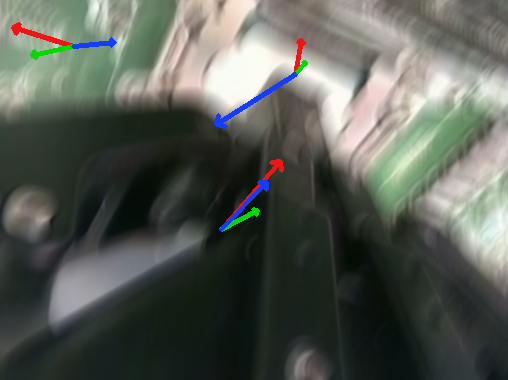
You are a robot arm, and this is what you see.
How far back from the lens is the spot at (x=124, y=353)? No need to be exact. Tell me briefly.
About 0.06 metres.
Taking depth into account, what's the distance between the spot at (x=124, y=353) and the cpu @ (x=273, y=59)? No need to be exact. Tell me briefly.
Roughly 0.12 metres.
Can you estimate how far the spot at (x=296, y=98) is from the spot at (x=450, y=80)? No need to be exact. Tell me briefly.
I get 0.05 metres.
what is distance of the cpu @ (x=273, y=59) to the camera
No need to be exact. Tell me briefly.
Somewhere near 0.17 metres.
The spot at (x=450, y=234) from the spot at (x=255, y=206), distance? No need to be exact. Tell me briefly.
approx 0.05 metres
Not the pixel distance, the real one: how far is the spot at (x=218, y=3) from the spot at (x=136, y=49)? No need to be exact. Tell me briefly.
Somewhere around 0.04 metres.
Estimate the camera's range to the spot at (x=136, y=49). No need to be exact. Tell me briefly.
0.18 metres from the camera.
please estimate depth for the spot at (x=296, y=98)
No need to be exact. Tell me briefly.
Looks like 0.15 metres.
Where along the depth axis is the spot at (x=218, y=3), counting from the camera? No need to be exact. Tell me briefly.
0.16 metres.
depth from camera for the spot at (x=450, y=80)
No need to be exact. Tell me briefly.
About 0.17 metres from the camera.
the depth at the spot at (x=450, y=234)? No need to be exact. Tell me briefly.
Depth: 0.12 metres.
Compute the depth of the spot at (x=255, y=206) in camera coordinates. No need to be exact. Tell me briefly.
Estimated at 0.10 metres.
